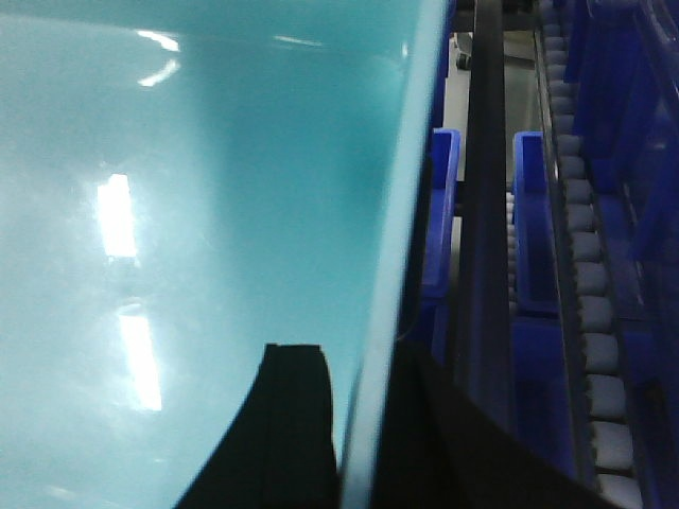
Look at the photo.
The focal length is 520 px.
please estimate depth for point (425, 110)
Around 0.125 metres.
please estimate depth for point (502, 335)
Around 0.373 metres.
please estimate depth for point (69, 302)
Around 0.195 metres.
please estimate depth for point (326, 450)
Around 0.078 metres.
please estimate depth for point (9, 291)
Around 0.197 metres.
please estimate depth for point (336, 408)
Around 0.160 metres.
